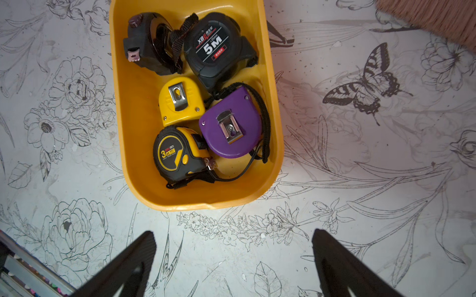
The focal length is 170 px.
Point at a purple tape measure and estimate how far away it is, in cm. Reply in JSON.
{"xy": [230, 123], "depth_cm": 18.8}
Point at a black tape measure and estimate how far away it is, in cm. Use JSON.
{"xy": [220, 52], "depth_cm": 18.2}
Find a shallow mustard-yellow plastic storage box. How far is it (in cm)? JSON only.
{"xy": [137, 84], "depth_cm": 20.2}
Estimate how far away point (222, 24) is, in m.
0.181
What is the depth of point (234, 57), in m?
0.181
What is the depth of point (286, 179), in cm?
20.7
